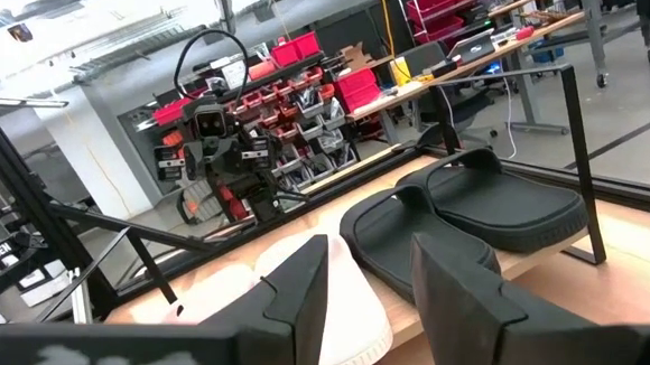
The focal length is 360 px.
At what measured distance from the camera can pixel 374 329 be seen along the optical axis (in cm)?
25.2

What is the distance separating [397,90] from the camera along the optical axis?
257.4 centimetres

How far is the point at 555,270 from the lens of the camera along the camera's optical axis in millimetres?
326

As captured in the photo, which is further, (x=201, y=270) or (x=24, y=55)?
(x=24, y=55)

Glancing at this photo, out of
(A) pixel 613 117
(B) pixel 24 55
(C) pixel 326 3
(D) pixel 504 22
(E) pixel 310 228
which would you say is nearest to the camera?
(E) pixel 310 228

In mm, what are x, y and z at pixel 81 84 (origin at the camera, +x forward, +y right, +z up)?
(4446, -2957, 1189)

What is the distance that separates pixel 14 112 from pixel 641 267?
18.372 ft

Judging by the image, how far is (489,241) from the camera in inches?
12.52

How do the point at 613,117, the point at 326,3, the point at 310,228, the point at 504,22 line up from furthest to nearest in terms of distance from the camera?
the point at 326,3, the point at 504,22, the point at 613,117, the point at 310,228

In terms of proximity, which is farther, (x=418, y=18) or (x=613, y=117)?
(x=418, y=18)

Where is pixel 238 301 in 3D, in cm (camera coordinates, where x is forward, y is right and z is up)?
(6.6, -1.6, -2.2)

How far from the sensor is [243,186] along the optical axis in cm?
73.2

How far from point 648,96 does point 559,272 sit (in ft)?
10.740

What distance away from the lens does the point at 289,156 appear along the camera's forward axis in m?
2.423

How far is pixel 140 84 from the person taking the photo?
4679mm

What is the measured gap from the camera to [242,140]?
0.618 meters

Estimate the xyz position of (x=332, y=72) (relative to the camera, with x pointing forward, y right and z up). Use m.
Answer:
(2.533, 0.051, 0.767)

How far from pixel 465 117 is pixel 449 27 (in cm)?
296.7

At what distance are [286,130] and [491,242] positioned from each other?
2156mm

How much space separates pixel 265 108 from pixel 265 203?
5.551 ft

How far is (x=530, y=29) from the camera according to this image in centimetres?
257.5

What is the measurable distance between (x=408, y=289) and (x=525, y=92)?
3.264 m
